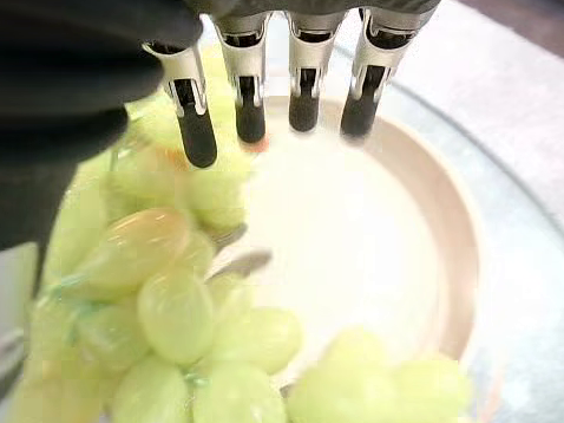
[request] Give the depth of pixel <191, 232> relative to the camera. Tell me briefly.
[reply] Around 128 millimetres.
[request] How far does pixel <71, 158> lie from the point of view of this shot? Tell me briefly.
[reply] Somewhere near 61 millimetres.
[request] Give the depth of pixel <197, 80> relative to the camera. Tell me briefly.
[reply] 121 millimetres or so.
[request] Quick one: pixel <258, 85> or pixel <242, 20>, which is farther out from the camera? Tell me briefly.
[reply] Pixel <258, 85>.
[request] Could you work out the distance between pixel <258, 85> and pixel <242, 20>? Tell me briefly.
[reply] 31 millimetres
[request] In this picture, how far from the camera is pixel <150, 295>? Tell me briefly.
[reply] 94 millimetres or so.
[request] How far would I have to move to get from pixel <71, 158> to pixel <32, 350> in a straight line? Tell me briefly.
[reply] Close to 60 millimetres.
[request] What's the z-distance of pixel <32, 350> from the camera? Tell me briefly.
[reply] Close to 93 millimetres.
